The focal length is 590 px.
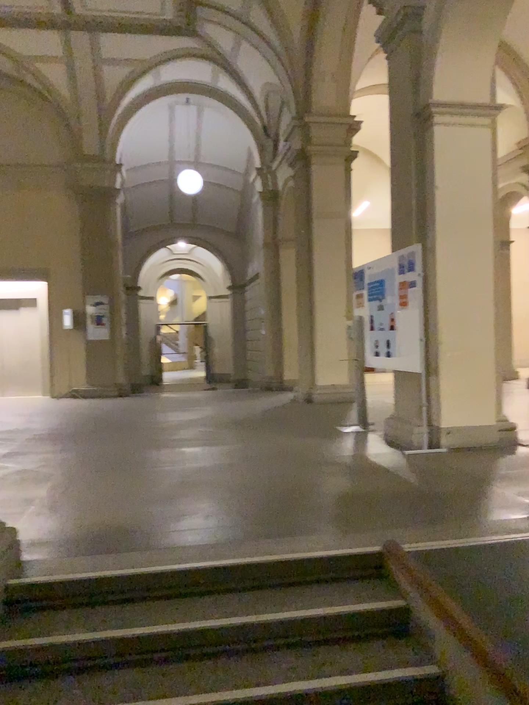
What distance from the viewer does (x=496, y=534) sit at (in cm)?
312

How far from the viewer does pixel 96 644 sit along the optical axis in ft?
8.00

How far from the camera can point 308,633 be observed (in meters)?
2.60

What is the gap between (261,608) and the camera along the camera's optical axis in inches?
104

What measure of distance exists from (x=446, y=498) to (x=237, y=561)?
1.64 meters

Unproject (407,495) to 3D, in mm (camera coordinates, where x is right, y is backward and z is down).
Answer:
(965, -3910, 1009)

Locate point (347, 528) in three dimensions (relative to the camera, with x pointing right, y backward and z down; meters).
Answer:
(0.47, -3.29, 1.03)

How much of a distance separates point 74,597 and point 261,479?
1971mm

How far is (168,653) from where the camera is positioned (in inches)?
96.8

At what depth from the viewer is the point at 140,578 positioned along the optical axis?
2.77 m

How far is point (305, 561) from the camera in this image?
2912 millimetres

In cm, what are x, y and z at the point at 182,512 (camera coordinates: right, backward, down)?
(-51, -365, 104)

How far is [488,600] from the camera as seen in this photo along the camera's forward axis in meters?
2.47

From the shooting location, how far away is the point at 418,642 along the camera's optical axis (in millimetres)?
2521
